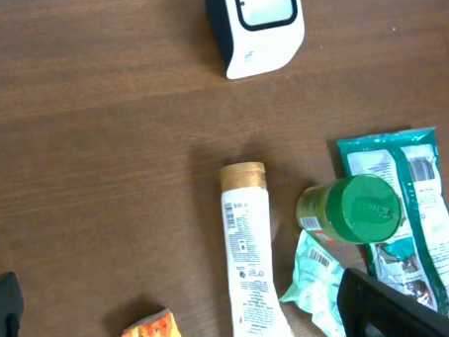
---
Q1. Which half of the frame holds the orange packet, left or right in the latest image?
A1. left

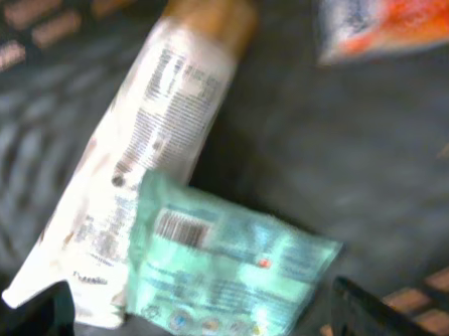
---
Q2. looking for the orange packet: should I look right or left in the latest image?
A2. right

